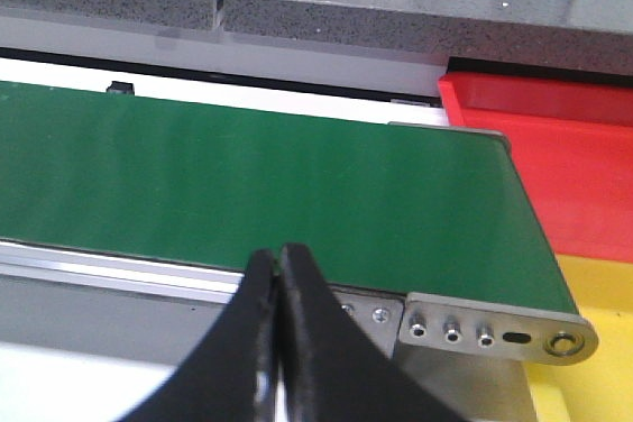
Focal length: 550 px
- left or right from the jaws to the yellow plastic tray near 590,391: Right
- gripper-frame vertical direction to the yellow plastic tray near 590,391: Down
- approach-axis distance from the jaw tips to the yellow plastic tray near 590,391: 0.12 m
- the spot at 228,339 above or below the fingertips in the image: Below
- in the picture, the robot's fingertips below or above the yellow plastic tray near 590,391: Above
